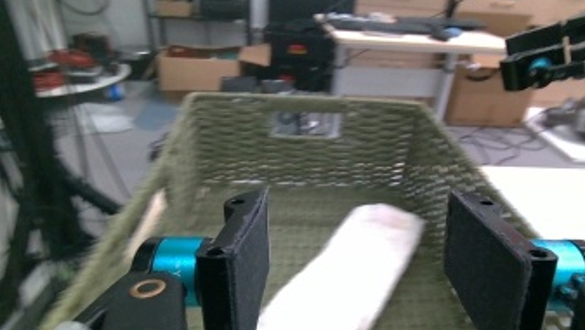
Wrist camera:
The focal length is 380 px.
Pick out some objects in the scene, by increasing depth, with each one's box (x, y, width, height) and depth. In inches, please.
1. white desk: [325, 24, 180, 94], 79.4 in
2. cardboard box: [158, 43, 113, 49], 93.4 in
3. cardboard box: [444, 12, 89, 115], 94.3 in
4. white desk: [36, 64, 94, 33], 101.2 in

